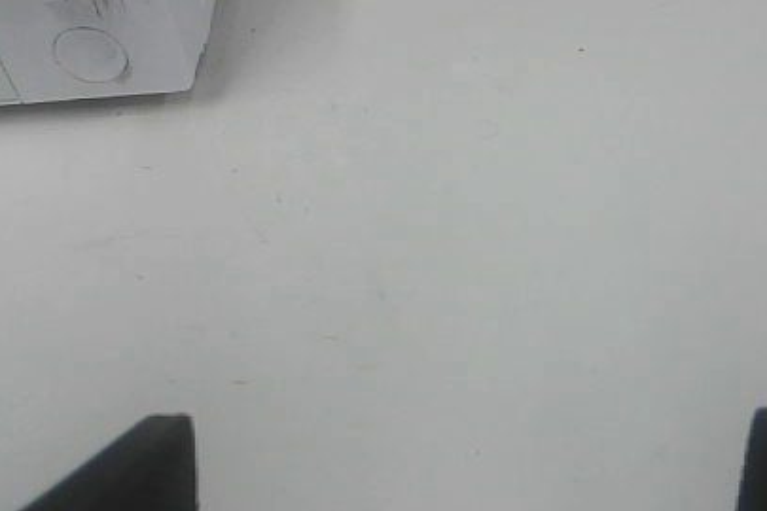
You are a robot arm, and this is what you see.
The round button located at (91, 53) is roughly 1.4 in across.
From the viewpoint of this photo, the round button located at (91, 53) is 19.4 in away.
